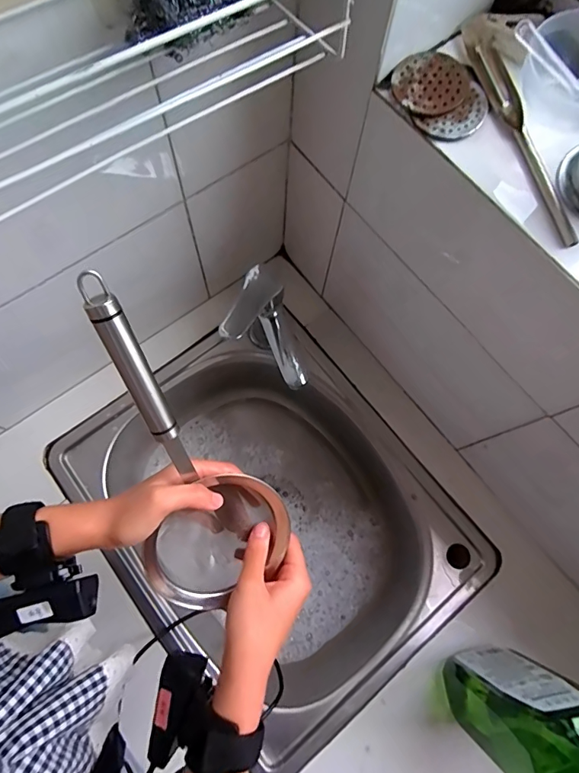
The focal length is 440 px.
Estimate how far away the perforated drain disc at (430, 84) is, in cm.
33.9
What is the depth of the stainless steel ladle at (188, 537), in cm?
32.0
